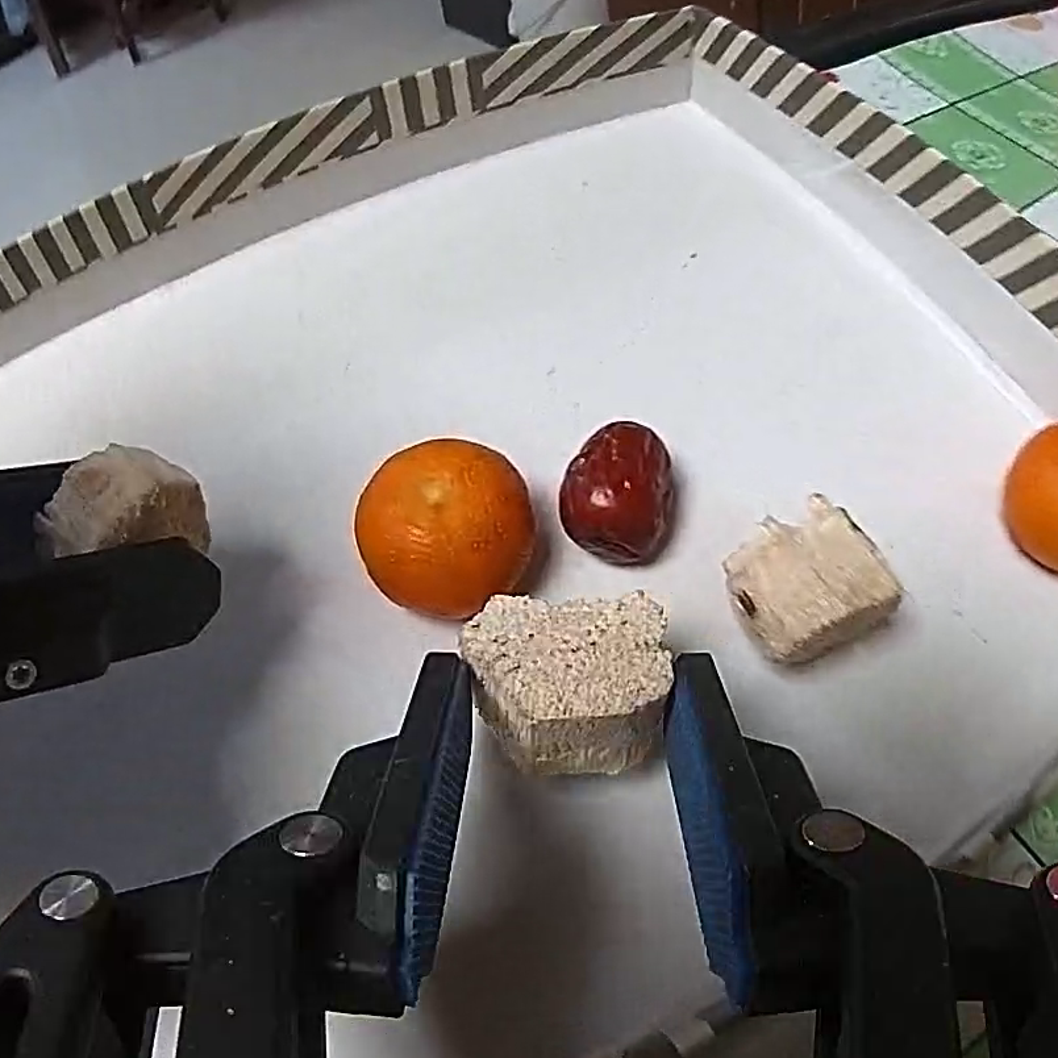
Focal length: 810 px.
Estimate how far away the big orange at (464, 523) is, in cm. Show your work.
True size ~ 3.2 cm
Opposite edges: (359, 556), (531, 503)
Size in pixels = sqrt((531 - 359)**2 + (556 - 503)**2) = 180 px
Distance from the camera = focal length * true size / size in pixels = 810 * 3.2 / 180 = 14.4 cm
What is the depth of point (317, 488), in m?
0.173
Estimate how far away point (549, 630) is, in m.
0.122
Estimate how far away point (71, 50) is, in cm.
274.6
